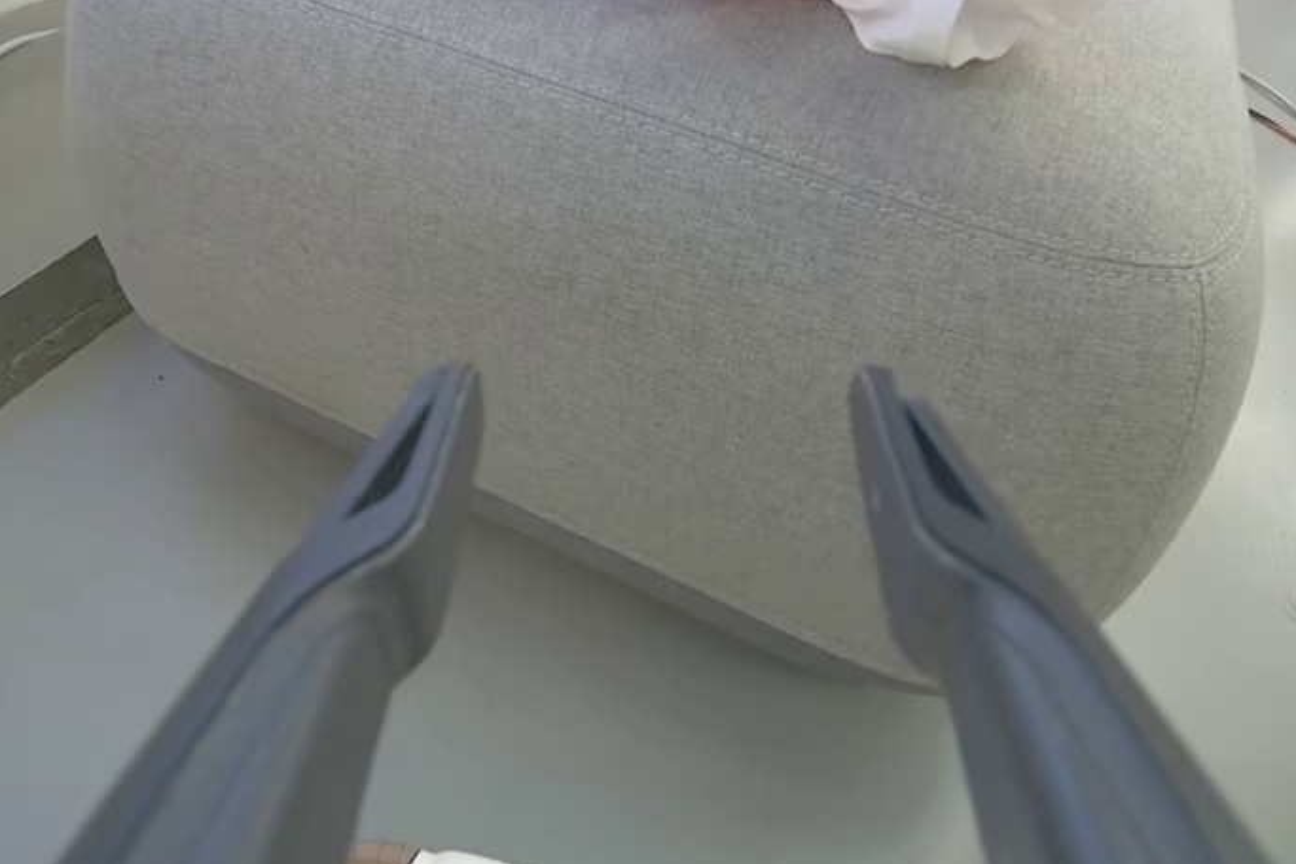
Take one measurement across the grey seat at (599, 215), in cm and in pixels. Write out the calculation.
Physical span ≈ 50.0 cm
Edge pixels: (79, 158), (1256, 289)
Apparent span = √((1256 − 79)² + (289 − 158)²) = 1184 px
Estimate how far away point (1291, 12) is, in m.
1.516
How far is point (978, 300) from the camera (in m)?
0.308
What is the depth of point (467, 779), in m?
0.456
